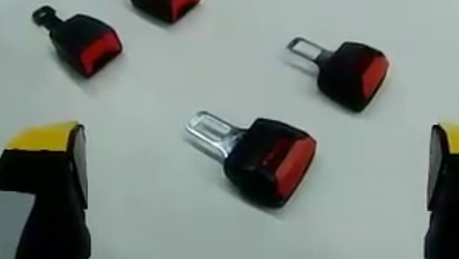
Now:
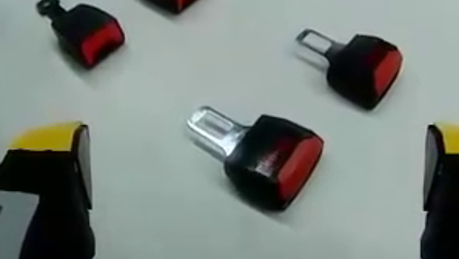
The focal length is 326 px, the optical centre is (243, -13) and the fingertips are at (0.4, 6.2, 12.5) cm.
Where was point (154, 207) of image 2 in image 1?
[156, 207]
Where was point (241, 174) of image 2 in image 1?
[240, 174]
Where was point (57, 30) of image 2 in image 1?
[55, 40]
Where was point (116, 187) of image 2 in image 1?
[114, 191]
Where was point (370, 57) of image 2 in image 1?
[358, 63]
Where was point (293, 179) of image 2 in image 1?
[289, 178]
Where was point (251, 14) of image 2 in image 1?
[243, 23]
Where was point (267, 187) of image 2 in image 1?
[265, 185]
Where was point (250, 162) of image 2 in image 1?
[248, 162]
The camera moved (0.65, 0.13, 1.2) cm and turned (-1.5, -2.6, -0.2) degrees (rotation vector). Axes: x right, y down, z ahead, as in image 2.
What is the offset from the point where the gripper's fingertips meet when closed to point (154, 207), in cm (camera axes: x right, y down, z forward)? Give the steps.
Same point in image 1: (156, 207)
Lens distortion: significant, but it mostly cancels in the depth
Corrected for the turn = (156, 207) rotated by (1.5, 2.6, 0.2) degrees = (172, 192)
Disparity in x = 172 − 154 = 18 px
Pixels from centre = 172 − 243 = -71 px
Depth = (focal length × move right − pixels from centre × move ahead) / disparity = (326 × 0.65 − (-71) × 1.2) / 18 = (211.9 − (-85.2)) / 18 = 297.1 / 18 = 16.5 cm
Right of the camera ≈ -5.6 cm
Down from the camera ≈ 13.8 cm
Offset = (right, down, depth) − fingertips = (-5.6, 13.8, 16.5) − (0.4, 6.2, 12.5) = (-6.0, 7.6, 4.0) cm
Between the fingers? no
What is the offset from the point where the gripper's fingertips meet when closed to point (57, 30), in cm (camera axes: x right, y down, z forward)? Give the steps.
Same point in image 1: (55, 40)
Lens distortion: too large to triangulate
Depth by eye ≈ 27.4 cm
Right of the camera ≈ -17.8 cm
Down from the camera ≈ 4.1 cm
Offset = (right, down, depth) − fingertips = (-17.8, 4.1, 27.4) − (0.4, 6.2, 12.5) = (-18.2, -2.1, 14.9) cm
Between the fingers? no
